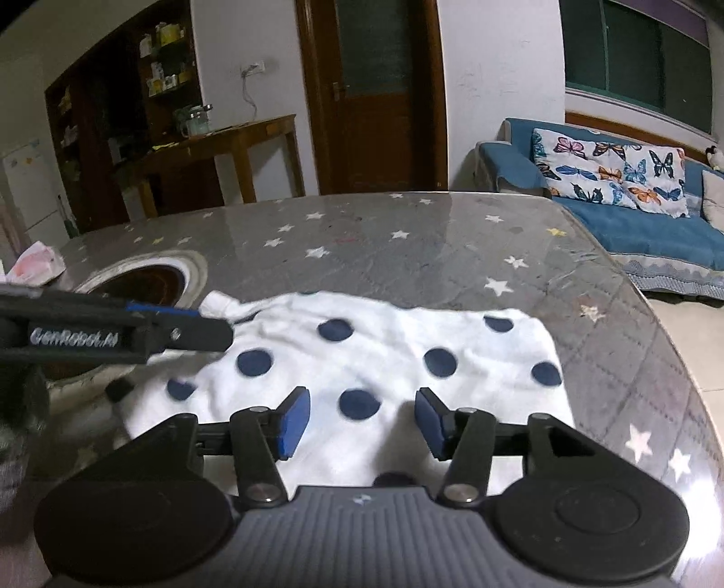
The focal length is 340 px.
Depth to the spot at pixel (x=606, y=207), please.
Looks like 132.2 cm.
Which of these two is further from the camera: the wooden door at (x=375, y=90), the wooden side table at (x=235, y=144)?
It would be the wooden door.
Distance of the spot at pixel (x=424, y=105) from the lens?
About 192.0 cm.
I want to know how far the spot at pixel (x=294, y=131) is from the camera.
Roughly 199.9 cm.
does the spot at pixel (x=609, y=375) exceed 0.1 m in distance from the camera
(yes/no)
Yes.
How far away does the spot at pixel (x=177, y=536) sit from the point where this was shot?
Somewhere near 3.7 cm.
